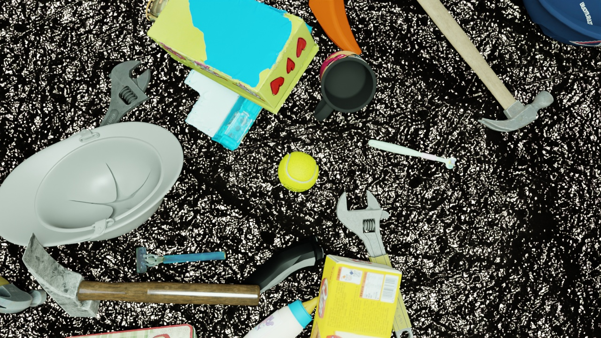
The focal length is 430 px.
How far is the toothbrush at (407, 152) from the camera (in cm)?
73.5
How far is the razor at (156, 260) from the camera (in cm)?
70.1
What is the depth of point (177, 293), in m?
0.596
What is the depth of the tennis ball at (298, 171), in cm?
69.6
